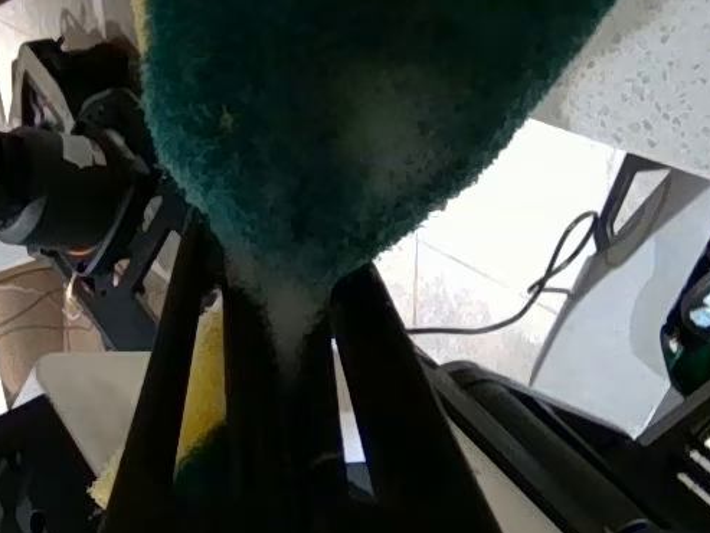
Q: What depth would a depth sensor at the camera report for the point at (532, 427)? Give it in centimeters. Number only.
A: 61.7
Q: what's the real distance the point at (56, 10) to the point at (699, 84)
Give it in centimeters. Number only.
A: 287.9
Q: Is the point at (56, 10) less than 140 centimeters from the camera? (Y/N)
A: N
